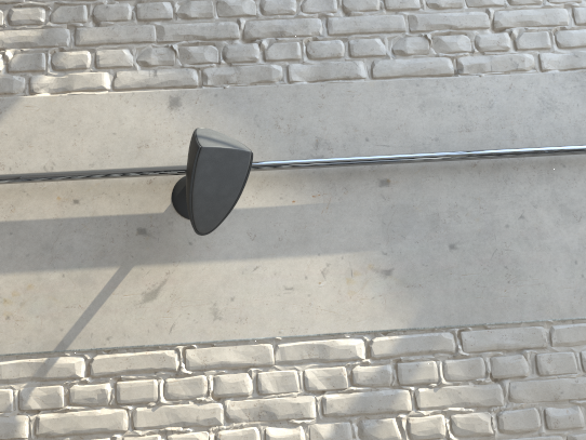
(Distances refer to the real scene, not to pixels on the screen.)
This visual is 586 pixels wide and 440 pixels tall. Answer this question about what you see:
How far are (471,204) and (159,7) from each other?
1.16m

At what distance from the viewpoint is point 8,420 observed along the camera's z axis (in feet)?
8.83

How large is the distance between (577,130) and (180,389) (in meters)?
1.47

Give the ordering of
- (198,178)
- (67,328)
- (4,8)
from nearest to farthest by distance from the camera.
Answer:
(198,178)
(67,328)
(4,8)

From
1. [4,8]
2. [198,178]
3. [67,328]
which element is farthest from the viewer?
[4,8]

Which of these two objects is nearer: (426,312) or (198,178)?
(198,178)

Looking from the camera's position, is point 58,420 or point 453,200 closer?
point 58,420

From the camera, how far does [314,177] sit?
2.93 metres

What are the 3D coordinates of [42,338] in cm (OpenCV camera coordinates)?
(-72, 34, 275)

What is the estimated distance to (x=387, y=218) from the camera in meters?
2.92

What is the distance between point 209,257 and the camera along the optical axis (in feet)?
9.33

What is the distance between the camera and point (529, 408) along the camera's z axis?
2.85 meters

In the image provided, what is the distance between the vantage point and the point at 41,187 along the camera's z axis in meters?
2.84

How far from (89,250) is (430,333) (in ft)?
3.38

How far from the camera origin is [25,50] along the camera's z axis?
293 cm

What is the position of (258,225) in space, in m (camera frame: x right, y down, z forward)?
(-0.10, 0.02, 2.88)

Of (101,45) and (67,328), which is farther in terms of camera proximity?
(101,45)

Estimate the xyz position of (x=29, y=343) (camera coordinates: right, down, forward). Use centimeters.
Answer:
(-75, 35, 274)

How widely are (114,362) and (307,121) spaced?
93 centimetres

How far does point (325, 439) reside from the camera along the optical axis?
2.77 metres

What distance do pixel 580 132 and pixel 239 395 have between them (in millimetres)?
1337

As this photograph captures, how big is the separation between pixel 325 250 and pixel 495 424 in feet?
2.25

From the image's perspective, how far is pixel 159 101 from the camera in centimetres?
293
